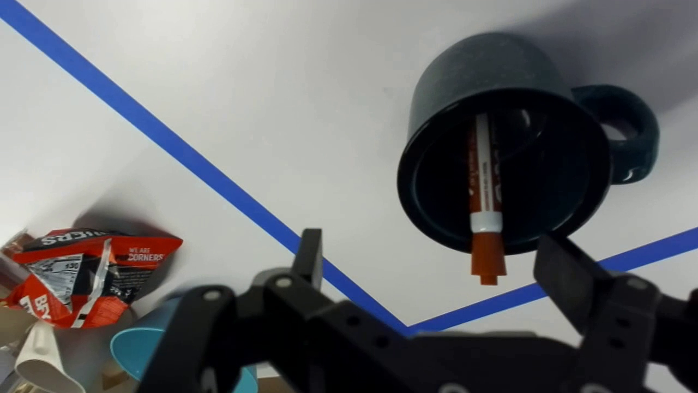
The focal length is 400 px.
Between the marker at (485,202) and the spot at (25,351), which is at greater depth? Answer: spot at (25,351)
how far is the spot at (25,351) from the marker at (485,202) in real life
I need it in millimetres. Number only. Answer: 514
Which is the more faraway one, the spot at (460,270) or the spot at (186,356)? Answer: spot at (460,270)
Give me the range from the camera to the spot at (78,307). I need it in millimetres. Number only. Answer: 408
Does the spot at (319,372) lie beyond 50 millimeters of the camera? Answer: Yep
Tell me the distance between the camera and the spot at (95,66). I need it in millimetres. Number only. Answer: 306
